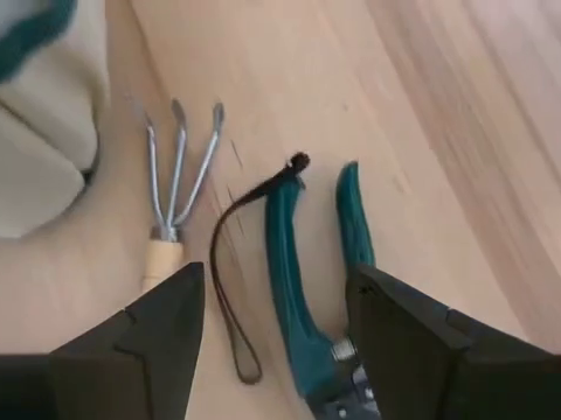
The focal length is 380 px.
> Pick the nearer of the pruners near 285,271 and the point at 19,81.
The point at 19,81 is closer.
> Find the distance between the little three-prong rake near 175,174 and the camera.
It's about 17.9 cm away.
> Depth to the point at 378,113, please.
19.6 cm or so.
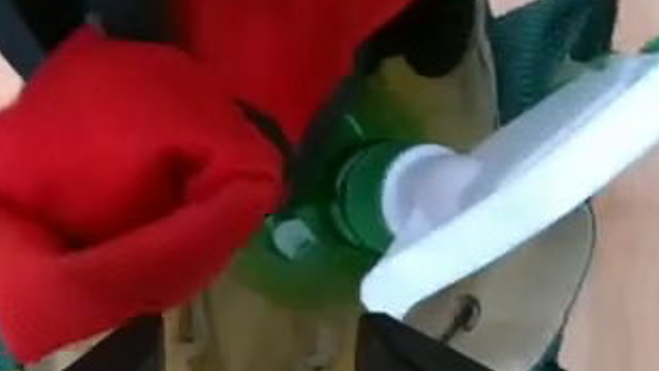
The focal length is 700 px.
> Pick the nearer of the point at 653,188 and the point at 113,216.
The point at 113,216 is closer.
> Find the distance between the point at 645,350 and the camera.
It's about 30.2 cm away.
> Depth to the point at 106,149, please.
12.2 cm or so.
